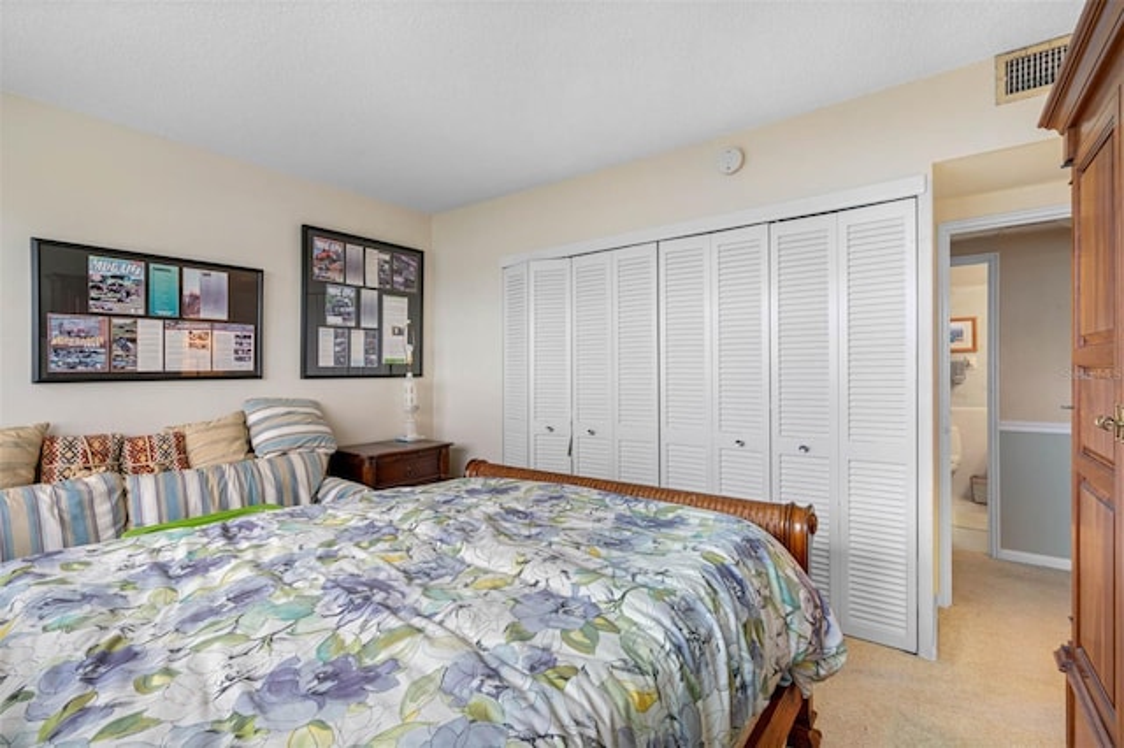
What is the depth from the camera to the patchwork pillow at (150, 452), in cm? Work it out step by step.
Edges: (120, 457), (186, 448)
Real size across the line of sight ≈ 33.8 cm
Apparent size = √((186 - 120)² + (457 - 448)²) = 67 px
Focal length ≈ 530 px
Distance from the camera = focal length · real size / apparent size = 530 · 33.8 / 67 = 267.4 cm
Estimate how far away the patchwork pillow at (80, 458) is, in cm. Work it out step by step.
Edges: (39, 459), (121, 457)
Real size across the line of sight ≈ 38.0 cm
Apparent size = √((121 - 39)² + (459 - 457)²) = 82 px
Distance from the camera = focal length · real size / apparent size = 530 · 38.0 / 82 = 245.6 cm
